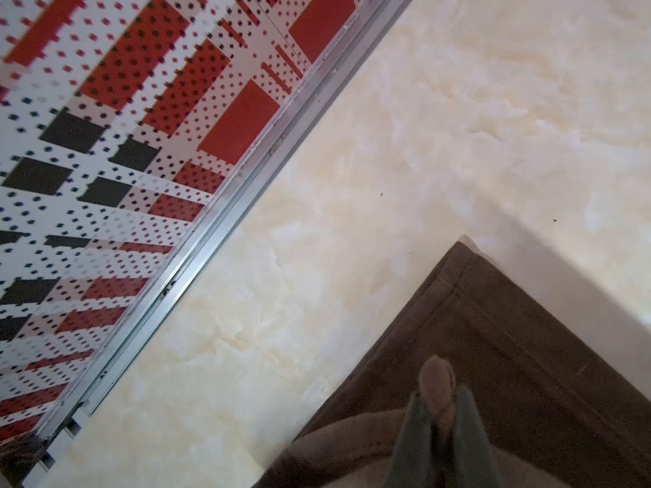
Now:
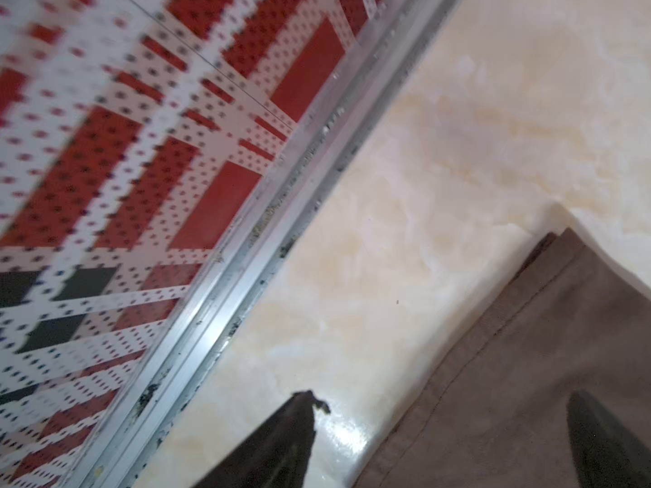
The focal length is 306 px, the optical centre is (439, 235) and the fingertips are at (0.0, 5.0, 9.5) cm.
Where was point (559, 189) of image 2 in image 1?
[526, 104]
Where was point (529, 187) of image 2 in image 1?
[500, 102]
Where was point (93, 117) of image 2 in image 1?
[154, 3]
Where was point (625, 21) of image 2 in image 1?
out of view
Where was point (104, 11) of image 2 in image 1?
out of view
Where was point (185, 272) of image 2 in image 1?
[211, 180]
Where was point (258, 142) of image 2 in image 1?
[278, 71]
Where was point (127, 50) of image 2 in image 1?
out of view
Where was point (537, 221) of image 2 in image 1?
[506, 132]
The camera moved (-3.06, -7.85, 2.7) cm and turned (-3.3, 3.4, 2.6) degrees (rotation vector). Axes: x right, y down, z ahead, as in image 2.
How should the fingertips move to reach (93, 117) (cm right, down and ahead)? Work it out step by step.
Match in image 1: (154, 3)
Lens distortion: small, but non-square pixels can throw off triangulation
Depth by eye ≈ 13.0 cm
Right of the camera ≈ -14.8 cm
Down from the camera ≈ -4.7 cm
Offset = (right, down, depth) - fingertips = (-14.8, -4.7, 13.0) - (0.0, 5.0, 9.5) = (-14.8, -9.7, 3.5) cm
Between the fingers? no
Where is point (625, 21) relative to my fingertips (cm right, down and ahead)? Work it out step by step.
Match in image 1: out of view, so can't triangulate
Depth by eye ≈ 20.1 cm
Right of the camera ≈ 12.3 cm
Down from the camera ≈ -13.2 cm
Offset = (right, down, depth) - fingertips = (12.3, -13.2, 20.1) - (0.0, 5.0, 9.5) = (12.3, -18.2, 10.6) cm
Between the fingers? no
